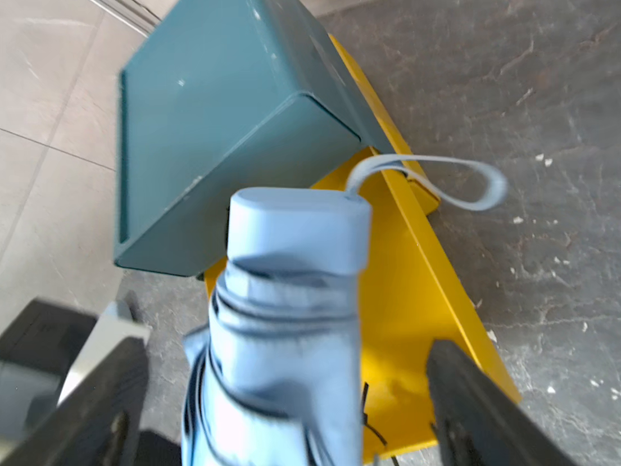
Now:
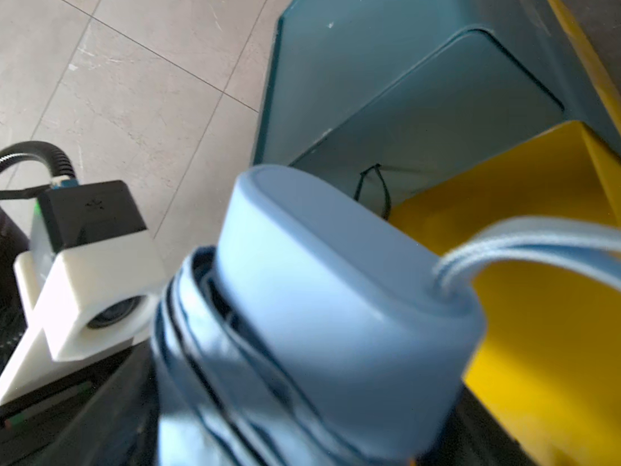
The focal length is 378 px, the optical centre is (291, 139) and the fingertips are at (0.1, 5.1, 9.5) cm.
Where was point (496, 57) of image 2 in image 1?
[317, 111]
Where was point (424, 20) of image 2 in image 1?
[262, 86]
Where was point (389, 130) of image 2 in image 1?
[244, 171]
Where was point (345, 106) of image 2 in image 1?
[211, 155]
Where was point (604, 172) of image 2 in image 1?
[388, 177]
